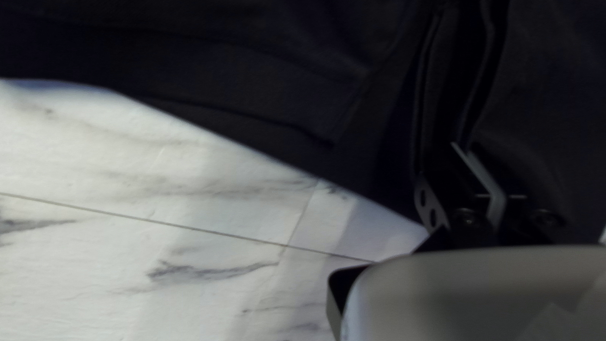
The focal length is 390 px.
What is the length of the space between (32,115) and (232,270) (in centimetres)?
12.3

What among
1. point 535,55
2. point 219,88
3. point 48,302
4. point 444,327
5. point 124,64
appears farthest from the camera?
point 535,55

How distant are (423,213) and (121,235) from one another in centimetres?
13.8

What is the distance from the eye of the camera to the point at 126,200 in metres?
0.180

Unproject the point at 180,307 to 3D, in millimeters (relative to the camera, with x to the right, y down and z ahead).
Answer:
(-68, 76, 217)

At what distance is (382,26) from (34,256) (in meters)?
0.185

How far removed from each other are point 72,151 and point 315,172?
113 mm

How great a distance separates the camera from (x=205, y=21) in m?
0.146

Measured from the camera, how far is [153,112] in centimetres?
16.8

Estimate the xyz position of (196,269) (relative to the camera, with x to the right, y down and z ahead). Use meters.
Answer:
(-0.057, 0.053, 0.210)

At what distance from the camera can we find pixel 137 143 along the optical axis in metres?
0.171

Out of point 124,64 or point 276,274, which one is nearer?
point 124,64

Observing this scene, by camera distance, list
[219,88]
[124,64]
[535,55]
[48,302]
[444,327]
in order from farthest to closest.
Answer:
1. [535,55]
2. [48,302]
3. [219,88]
4. [124,64]
5. [444,327]

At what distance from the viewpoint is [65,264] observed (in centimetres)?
18.2

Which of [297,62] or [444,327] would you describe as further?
[297,62]

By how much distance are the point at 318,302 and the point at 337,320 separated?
17.1 centimetres

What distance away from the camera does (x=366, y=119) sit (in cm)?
20.1

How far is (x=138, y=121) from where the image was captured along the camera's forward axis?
0.547 ft

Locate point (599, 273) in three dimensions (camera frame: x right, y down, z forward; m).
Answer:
(0.056, 0.019, 0.076)

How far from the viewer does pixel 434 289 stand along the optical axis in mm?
74

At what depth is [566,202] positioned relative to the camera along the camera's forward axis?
0.279m

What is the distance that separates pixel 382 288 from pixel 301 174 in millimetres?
137
